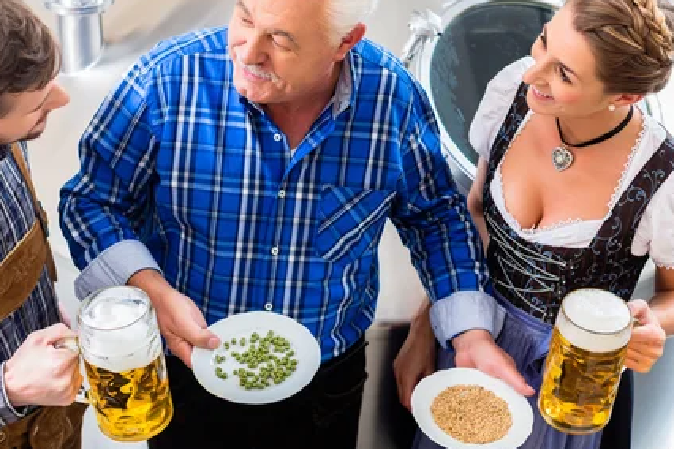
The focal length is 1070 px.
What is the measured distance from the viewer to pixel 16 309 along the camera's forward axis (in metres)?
1.87

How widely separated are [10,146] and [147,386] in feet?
1.62

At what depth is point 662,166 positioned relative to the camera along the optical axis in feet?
6.55

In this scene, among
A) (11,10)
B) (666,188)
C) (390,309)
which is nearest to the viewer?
(11,10)

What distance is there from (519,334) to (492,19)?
1.07 metres

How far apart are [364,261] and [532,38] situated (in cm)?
107

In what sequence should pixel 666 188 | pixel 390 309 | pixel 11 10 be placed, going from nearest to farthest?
pixel 11 10 < pixel 666 188 < pixel 390 309

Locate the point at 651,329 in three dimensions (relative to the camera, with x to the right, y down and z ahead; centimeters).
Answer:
(56, 19, 195)

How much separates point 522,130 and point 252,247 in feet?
1.93

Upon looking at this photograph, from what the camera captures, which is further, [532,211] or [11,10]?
[532,211]

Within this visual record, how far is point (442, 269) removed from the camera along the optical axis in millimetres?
2171

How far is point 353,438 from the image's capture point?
2392 millimetres

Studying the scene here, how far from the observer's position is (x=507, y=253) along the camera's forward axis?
85.4 inches

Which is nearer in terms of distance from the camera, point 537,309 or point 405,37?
point 537,309

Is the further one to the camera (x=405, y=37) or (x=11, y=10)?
(x=405, y=37)

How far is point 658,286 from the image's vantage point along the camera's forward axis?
2152 mm

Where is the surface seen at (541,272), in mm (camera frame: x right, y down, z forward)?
(398, 94, 2104)

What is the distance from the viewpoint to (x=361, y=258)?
85.4 inches

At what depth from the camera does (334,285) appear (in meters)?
2.14

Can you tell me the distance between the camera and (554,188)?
6.81 feet

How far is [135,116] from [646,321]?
101 centimetres

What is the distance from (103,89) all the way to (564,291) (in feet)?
4.20

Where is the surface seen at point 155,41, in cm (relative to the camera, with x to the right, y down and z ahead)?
(-47, -48, 277)
